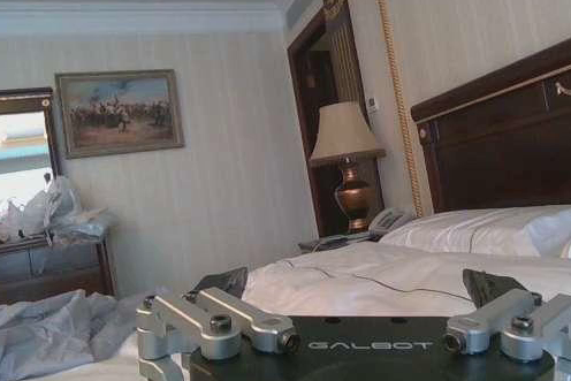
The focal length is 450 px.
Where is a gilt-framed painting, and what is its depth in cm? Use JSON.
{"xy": [122, 112], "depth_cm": 331.4}
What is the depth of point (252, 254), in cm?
356.8
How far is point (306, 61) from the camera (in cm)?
376.4
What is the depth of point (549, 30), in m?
1.504
